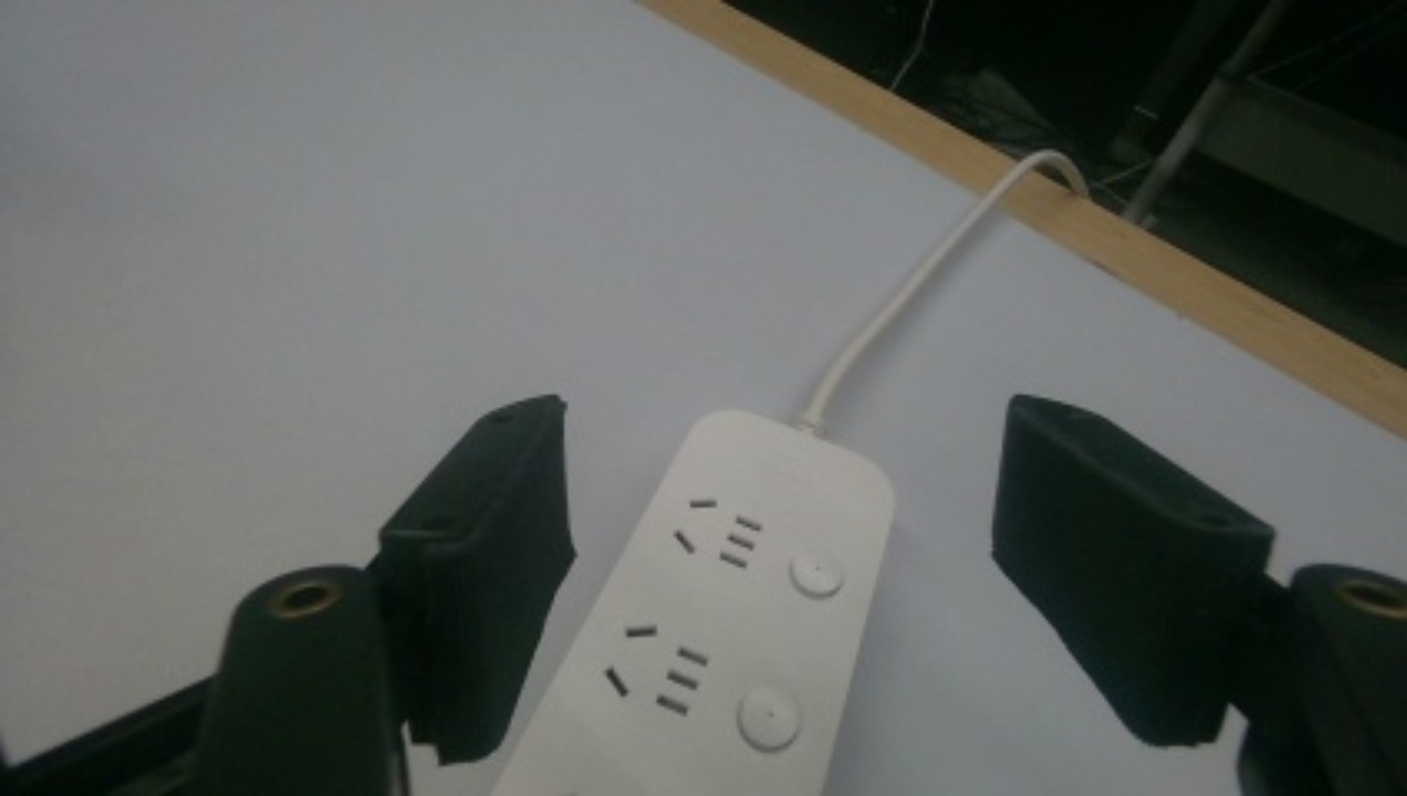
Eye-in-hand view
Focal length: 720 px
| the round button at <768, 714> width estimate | 1.4 centimeters |
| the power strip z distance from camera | 16.9 centimeters |
